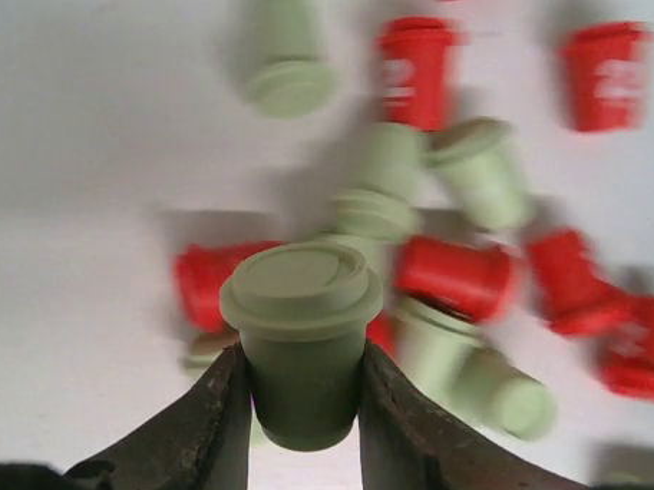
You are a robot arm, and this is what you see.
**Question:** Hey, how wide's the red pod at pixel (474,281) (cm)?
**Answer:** 2.7 centimetres.

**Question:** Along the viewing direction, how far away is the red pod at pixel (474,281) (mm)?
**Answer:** 226 millimetres.

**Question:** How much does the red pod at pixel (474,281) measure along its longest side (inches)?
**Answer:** 1.9 inches.

